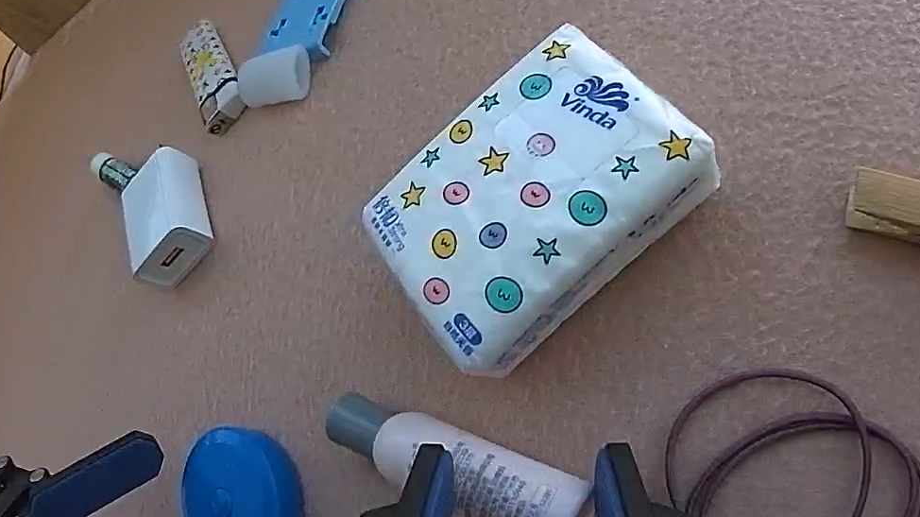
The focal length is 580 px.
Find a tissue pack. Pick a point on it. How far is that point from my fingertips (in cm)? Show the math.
Where the fingertips would meet: pixel (526, 472), depth ≈ 12.9 cm
Tissue pack: pixel (568, 164), depth ≈ 12.3 cm
Forward = object depth - fingertip depth = 12.3 - 12.9 = -0.6 cm
Right of the fingertips ≈ 0.9 cm
Down from the fingertips ≈ -6.8 cm
Total distance = √(forward² + right² + down²) = √((-0.6)² + 0.9² + (-6.8)²) = 6.9 cm
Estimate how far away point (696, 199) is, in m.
0.130
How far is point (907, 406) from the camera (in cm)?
11.1
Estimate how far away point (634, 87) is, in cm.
12.3
